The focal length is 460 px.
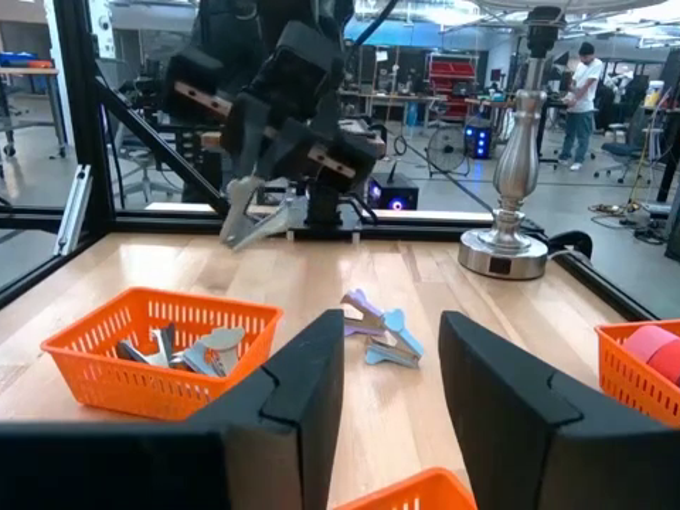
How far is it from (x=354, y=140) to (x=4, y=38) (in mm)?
4715

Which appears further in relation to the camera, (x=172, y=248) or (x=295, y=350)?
(x=172, y=248)

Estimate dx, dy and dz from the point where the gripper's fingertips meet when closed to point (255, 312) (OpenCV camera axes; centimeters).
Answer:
(-8.8, 3.2, 30.3)

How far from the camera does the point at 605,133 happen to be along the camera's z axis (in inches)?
175.86

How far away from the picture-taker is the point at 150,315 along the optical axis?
1.438 ft

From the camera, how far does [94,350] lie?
1.250ft

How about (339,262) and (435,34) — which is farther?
(435,34)

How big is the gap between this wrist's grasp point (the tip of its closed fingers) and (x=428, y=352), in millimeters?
367

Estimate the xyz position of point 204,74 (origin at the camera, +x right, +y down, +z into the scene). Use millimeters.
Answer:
(-108, -145, 371)

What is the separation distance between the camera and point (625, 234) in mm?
3742

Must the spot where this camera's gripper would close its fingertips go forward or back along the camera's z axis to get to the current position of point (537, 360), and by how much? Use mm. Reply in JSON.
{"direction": "back", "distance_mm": 31}

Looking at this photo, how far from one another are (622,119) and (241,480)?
5.256 m

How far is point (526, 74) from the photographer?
1.961ft

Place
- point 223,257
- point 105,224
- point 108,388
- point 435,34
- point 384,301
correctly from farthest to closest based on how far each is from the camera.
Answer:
point 435,34
point 105,224
point 223,257
point 384,301
point 108,388

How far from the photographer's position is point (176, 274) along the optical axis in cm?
61.1

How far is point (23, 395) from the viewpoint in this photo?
0.374m

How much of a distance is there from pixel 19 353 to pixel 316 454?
0.463 m

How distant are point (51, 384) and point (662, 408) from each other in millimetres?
490

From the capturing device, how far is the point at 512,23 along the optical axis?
1.925ft

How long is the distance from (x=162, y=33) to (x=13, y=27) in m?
1.654

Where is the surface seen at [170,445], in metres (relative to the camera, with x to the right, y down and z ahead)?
(-0.013, 0.014, 0.035)

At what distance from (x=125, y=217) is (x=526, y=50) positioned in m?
0.661

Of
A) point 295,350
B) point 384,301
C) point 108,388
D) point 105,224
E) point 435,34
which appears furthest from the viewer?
point 435,34

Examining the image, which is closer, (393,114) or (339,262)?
(339,262)

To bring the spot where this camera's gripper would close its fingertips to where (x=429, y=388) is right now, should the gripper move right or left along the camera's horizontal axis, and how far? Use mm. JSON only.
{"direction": "right", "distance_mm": 65}

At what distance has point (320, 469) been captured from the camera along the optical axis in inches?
3.07

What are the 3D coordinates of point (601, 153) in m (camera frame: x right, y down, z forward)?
(2.695, -1.043, 4.634)
